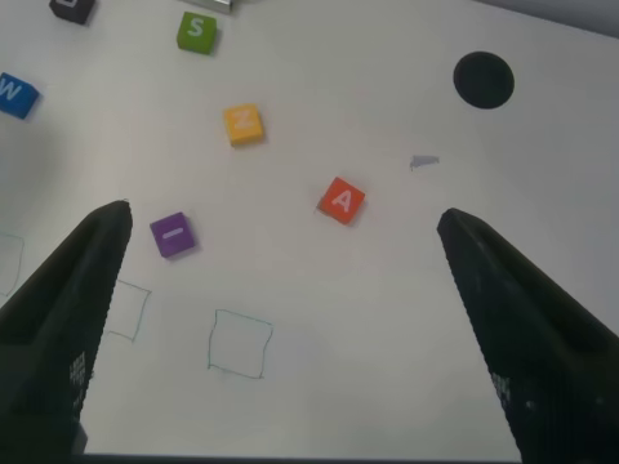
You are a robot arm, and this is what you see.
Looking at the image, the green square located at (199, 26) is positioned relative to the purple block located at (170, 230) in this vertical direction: up.
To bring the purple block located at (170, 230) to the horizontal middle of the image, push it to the right.
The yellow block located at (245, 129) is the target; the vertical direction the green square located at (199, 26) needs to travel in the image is down.
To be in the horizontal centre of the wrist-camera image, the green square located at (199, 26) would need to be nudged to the right.
